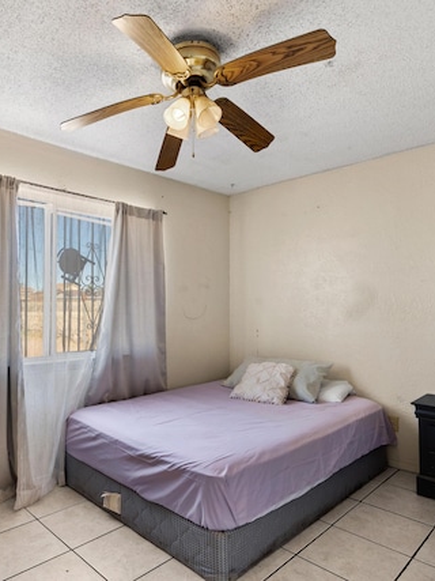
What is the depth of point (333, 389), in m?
3.117
